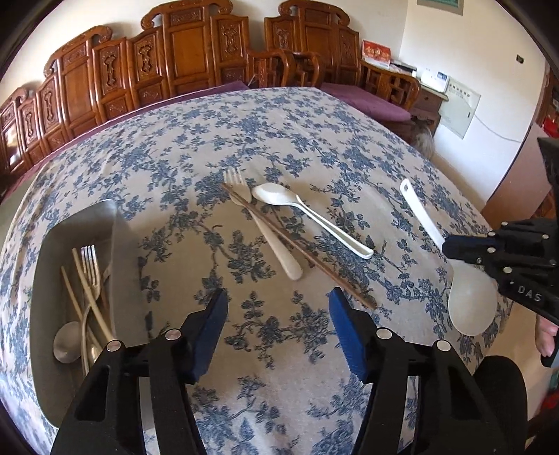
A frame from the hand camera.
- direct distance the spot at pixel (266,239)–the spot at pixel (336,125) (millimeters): 337
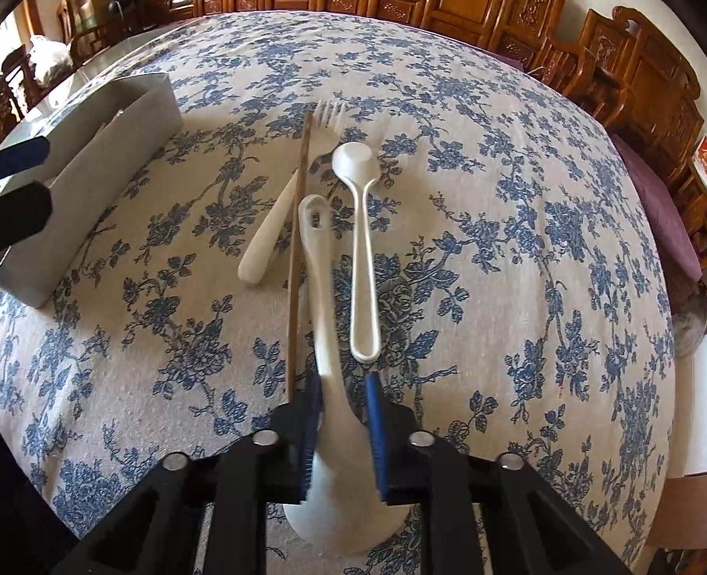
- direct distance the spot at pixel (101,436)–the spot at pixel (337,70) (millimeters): 379
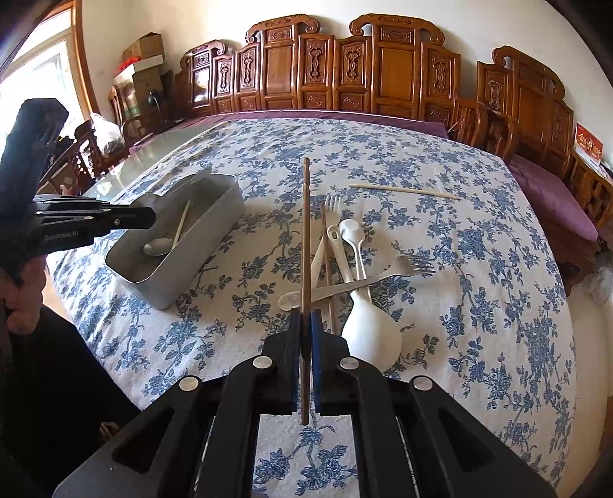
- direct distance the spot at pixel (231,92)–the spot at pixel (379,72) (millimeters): 1022
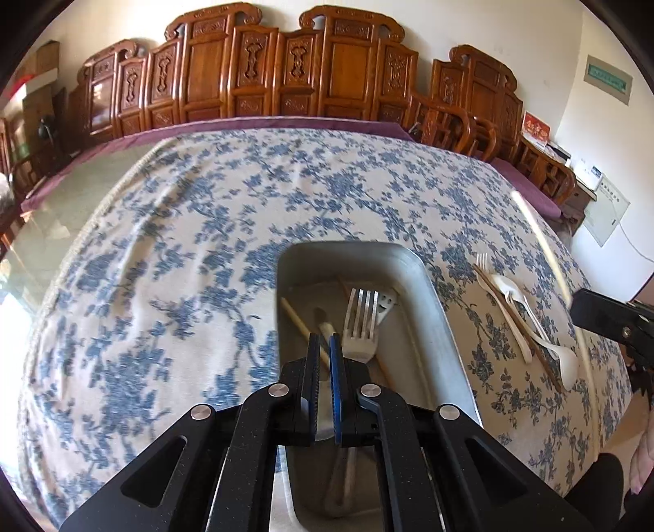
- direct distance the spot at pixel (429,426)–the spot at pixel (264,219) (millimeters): 285
